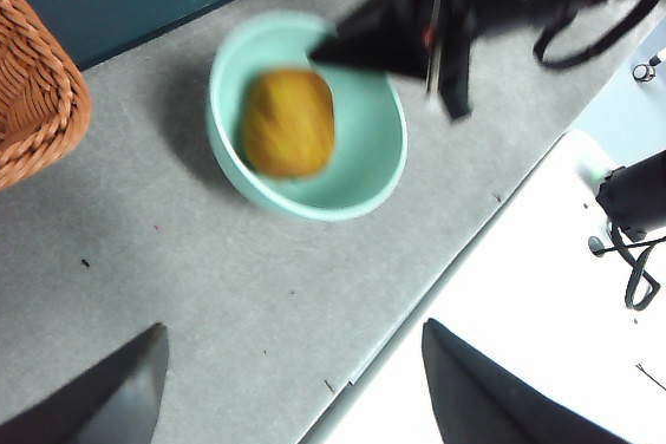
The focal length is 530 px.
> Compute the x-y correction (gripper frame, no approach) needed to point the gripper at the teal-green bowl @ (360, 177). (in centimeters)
4.1 cm to the right / 3.4 cm down.
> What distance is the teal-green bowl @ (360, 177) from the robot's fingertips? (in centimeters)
roughly 23.9 cm
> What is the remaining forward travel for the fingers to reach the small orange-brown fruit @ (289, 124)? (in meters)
About 0.213 m.
